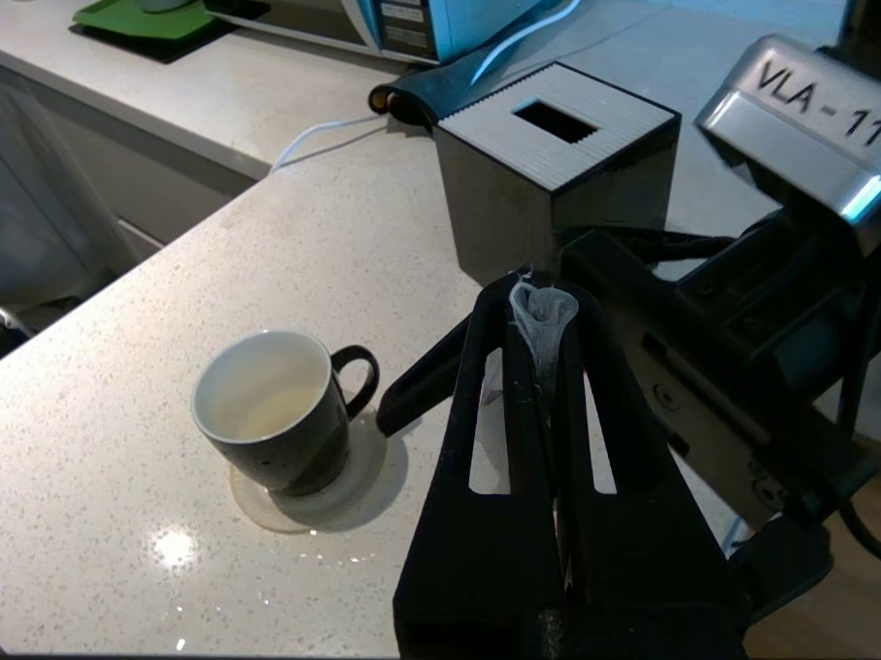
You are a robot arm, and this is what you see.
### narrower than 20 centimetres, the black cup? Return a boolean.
True

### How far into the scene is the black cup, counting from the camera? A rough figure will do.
41 centimetres or so.

